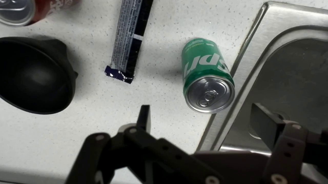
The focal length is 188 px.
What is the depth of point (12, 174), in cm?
49.8
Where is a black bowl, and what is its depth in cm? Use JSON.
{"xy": [33, 76], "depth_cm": 29.1}
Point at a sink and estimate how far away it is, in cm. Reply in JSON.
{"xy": [294, 66], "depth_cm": 28.4}
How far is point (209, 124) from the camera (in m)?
0.359
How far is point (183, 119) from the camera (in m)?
0.359
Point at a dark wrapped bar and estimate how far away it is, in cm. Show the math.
Position in the image: (128, 40)
Edges: (115, 35), (142, 42)
Span in the image = sqrt((142 - 115)^2 + (42 - 35)^2) = 28 px
True span: about 3.6 cm
Depth = focal length * true span / span in the image = 188 * 3.6 / 28 = 24.2 cm
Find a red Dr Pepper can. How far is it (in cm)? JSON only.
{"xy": [48, 11], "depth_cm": 18.5}
